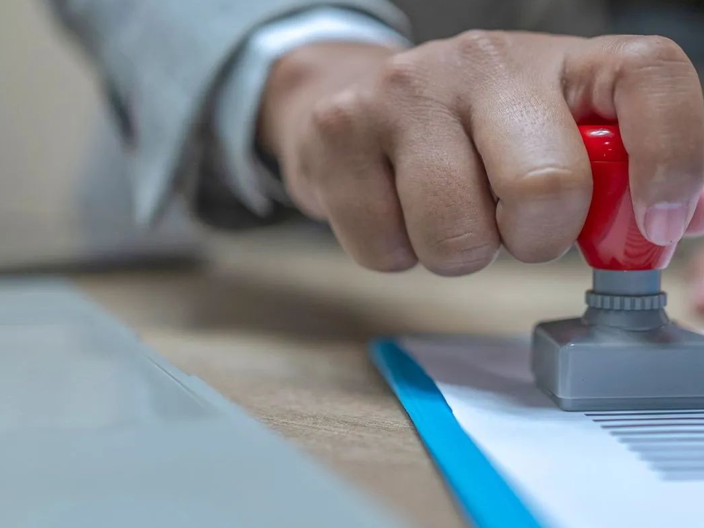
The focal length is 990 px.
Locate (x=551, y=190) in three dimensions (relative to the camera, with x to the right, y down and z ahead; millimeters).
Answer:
(65, -24, 319)

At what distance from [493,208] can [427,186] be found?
26 mm

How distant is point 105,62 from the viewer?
0.61 metres

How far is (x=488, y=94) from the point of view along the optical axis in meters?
0.35

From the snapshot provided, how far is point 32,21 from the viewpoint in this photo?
2.01 metres

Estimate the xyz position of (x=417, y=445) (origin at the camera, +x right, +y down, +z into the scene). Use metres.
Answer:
(0.02, 0.06, 0.31)

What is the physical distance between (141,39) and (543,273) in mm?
368

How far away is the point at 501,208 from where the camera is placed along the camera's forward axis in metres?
0.34

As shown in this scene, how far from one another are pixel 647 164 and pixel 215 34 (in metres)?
0.29

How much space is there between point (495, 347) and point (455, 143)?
13 cm

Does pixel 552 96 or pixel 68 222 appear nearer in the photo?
pixel 552 96

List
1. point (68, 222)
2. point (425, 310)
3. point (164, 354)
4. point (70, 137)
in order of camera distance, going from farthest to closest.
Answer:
point (70, 137) → point (68, 222) → point (425, 310) → point (164, 354)

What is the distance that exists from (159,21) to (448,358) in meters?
0.26

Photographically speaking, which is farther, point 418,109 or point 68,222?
point 68,222

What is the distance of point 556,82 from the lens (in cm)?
35

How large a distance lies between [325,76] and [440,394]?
7.1 inches

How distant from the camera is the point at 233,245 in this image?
0.95 meters

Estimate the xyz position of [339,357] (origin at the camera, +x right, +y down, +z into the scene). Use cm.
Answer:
(-1, 4, 46)

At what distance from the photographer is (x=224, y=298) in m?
0.64

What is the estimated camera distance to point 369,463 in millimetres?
282

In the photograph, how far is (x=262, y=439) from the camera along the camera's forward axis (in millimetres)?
256

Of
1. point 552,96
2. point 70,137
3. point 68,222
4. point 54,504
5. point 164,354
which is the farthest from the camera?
point 70,137

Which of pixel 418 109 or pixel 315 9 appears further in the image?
pixel 315 9
